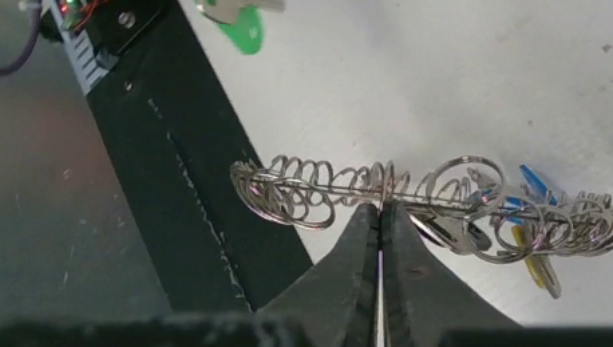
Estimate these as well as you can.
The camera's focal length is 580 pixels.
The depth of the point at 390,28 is 38 cm.
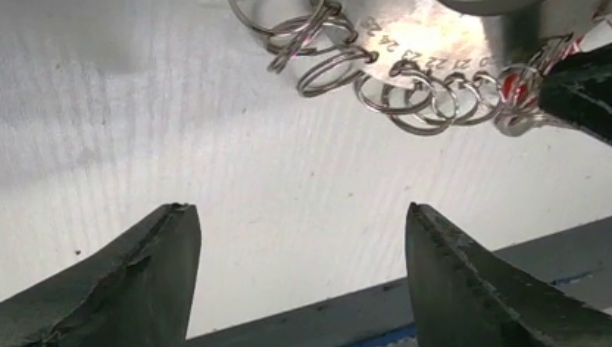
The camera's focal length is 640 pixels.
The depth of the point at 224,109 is 18 cm.
